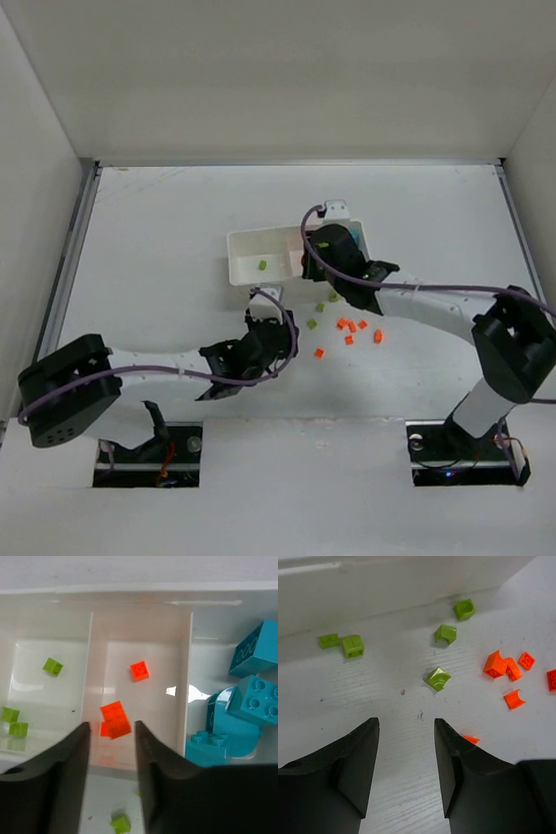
Quick sanity check: is the white tray at column 21, row 617 closer than 30cm to the end effector tips?
A. Yes B. No
A. Yes

Would the hand remain short of the teal bricks at column 255, row 698 following a 1cm forward move along its axis?
A. Yes B. No
A. Yes

lateral delta fingertips to the teal bricks at column 255, row 698
A. left 11.1cm B. right 11.1cm
B. right 11.1cm

How far away along the pointing direction is the orange-red bricks at column 115, row 720 from the gripper fingertips?
A. 2.6cm B. 1.2cm
B. 1.2cm

